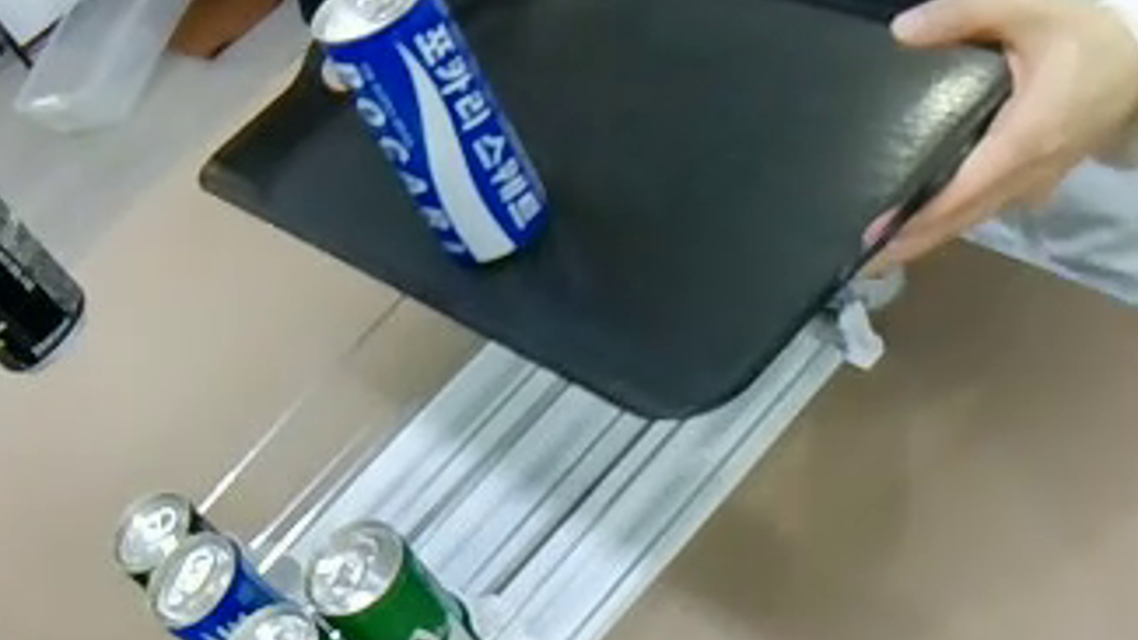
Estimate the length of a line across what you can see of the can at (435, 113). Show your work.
Physical span ≈ 5.3 cm
Edges: (379, 144), (487, 86)
Apparent span = √((487 − 379)² + (144 − 86)²) = 123 px
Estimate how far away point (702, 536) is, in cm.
67.9
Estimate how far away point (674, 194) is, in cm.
55.8
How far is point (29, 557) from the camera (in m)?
0.85
